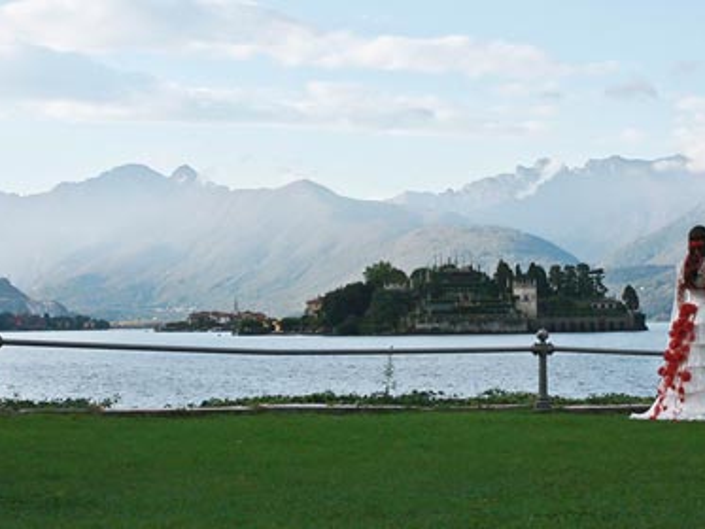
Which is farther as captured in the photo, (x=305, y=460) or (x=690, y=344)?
(x=690, y=344)

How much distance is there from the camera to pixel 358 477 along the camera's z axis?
12.1 m

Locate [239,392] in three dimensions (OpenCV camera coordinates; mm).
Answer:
(-3675, 4135, 50504)

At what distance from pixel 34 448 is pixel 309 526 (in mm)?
5527

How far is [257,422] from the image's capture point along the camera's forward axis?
1720cm

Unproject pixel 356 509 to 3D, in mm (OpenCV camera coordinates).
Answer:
(25, 1607, 10227)

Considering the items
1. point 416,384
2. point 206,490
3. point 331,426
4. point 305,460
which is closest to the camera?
point 206,490

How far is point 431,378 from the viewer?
215ft

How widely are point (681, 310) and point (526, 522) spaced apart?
28.3 feet

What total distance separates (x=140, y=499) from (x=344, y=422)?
6.46 m

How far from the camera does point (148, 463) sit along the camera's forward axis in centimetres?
1310

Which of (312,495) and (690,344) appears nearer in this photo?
(312,495)

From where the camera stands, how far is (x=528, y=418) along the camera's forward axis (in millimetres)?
17530

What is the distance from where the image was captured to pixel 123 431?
1616cm

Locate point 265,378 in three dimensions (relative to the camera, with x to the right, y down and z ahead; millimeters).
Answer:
(-3527, 4640, 63222)

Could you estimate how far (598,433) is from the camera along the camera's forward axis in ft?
50.9

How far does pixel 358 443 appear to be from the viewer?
48.5 feet

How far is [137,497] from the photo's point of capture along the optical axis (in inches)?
428

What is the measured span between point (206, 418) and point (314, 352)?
1571 mm

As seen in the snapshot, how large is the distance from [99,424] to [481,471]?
6.07 metres

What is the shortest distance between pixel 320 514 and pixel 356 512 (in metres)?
0.24

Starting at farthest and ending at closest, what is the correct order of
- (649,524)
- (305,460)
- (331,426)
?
(331,426)
(305,460)
(649,524)

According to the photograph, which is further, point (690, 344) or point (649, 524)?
point (690, 344)
